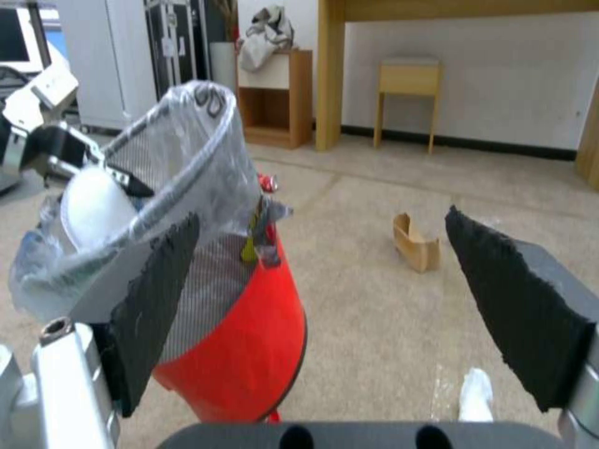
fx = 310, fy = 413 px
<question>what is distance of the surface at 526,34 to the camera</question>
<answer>The depth is 1.65m.</answer>
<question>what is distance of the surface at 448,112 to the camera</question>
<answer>The depth is 1.92m.</answer>
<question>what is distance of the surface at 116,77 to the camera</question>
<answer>The depth is 2.04m.</answer>
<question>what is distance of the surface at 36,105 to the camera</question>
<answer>The depth is 0.36m.</answer>
